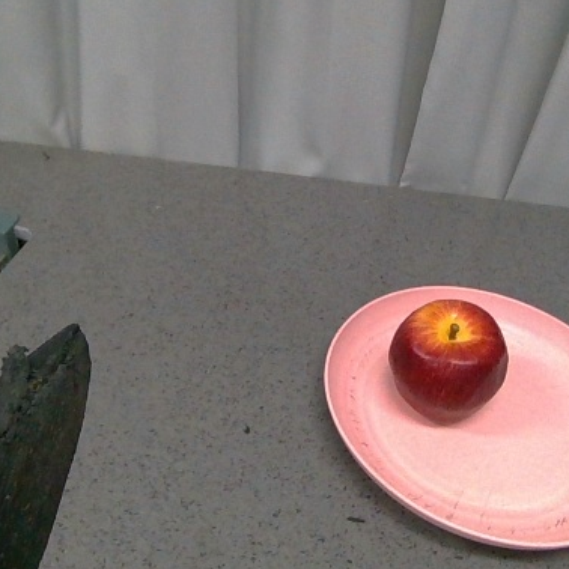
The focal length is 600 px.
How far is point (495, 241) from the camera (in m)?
0.647
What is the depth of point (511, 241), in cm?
64.9
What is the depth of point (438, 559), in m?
0.352
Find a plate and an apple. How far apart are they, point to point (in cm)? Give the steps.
Plate: at (521, 474), depth ≈ 39.9 cm
Apple: at (447, 349), depth ≈ 40.0 cm
Gap across the image ≈ 9.7 cm
Depth gap = 40.0 - 39.9 = 0.1 cm
Total distance = sqrt(gap across the image^2 + depth gap^2) = sqrt(9.7^2 + 0.1^2) = 9.7 cm
